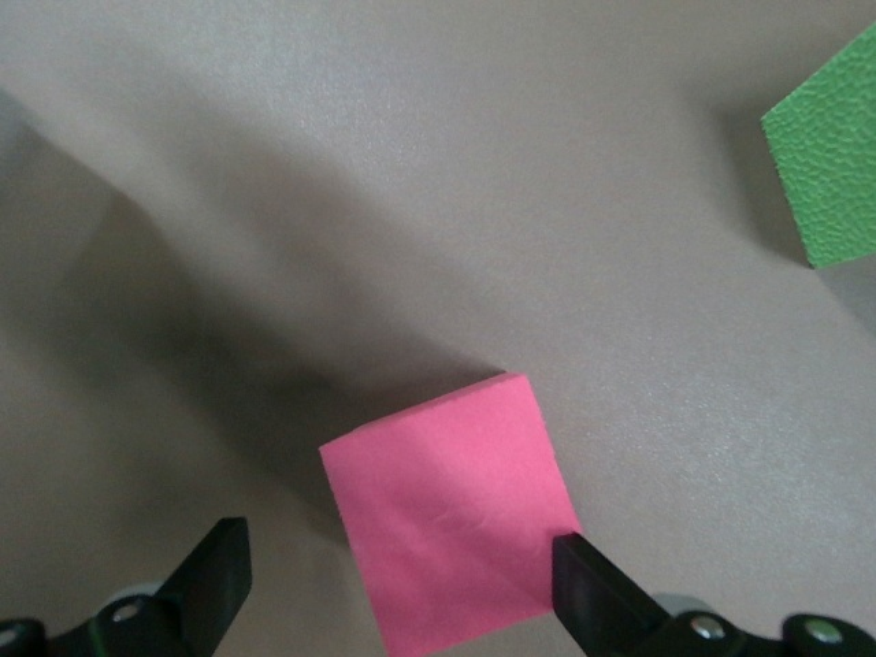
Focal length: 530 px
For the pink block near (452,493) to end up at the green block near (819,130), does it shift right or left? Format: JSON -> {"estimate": "right"}
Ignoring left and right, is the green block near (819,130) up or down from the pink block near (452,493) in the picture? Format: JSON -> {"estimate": "up"}
